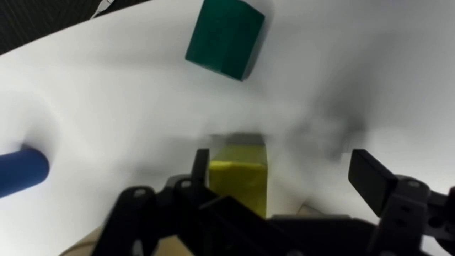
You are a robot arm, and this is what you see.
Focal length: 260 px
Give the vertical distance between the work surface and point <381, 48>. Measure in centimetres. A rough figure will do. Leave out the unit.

0

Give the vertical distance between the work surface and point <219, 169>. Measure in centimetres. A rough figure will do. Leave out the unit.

5

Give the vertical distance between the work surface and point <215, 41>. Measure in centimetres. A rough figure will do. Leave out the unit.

3

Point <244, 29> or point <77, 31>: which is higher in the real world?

point <244, 29>

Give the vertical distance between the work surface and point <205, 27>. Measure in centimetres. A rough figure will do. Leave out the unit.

3

